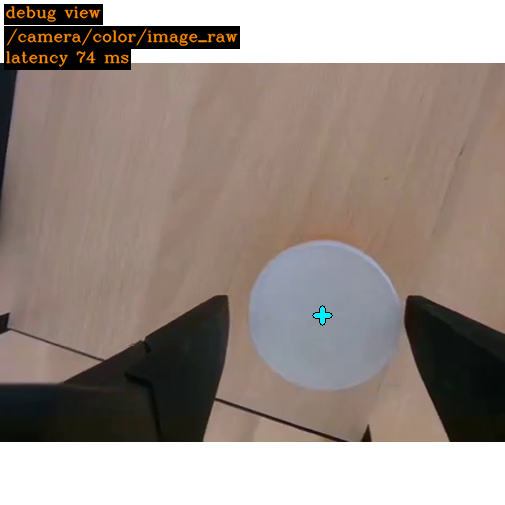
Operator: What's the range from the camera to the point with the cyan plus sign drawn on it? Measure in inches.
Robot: Estimated at 4.0 inches.
